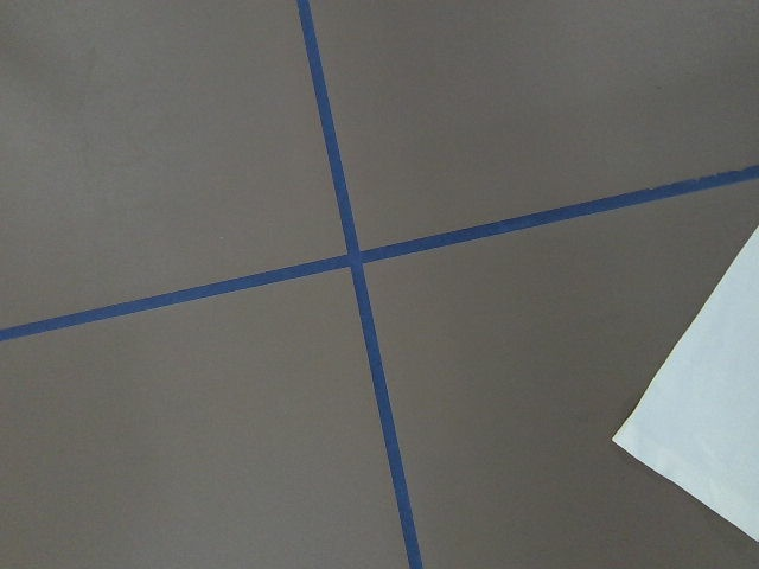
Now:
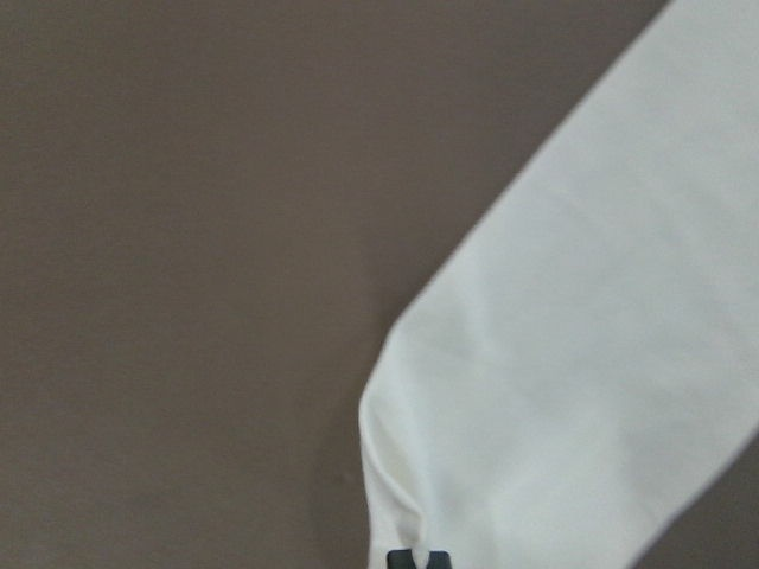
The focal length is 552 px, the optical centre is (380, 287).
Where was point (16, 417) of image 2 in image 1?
[530, 383]
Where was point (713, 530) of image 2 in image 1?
out of view
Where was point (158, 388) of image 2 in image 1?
[583, 371]
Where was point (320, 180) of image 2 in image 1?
[643, 283]
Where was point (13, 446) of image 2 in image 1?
[530, 394]
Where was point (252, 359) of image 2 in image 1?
[620, 358]
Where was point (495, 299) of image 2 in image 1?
[728, 327]
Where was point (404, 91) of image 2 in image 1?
[676, 243]
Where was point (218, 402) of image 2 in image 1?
[608, 376]
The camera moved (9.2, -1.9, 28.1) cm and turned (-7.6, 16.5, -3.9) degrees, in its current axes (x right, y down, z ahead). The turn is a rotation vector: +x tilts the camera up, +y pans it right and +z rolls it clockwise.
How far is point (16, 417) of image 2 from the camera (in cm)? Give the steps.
Match in image 1: (530, 383)
Lens distortion: small
With the camera's turn undone = (530, 383) rotated by (7.6, -16.5, 3.9) degrees = (362, 311)
Parallax in x = 362 − 16 = 346 px
Pixels from centre = 362 − 380 = -18 px
Depth = (focal length × move right − pixels from centre × move ahead) / parallax = (552 × 9.2 − (-18) × 28.1) / 346 = (5078.4 − (-505.8)) / 346 = 5584.2 / 346 = 16.1 cm
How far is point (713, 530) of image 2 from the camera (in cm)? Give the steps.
Match in image 1: out of view, so can't triangulate
Depth ≈ 20.2 cm
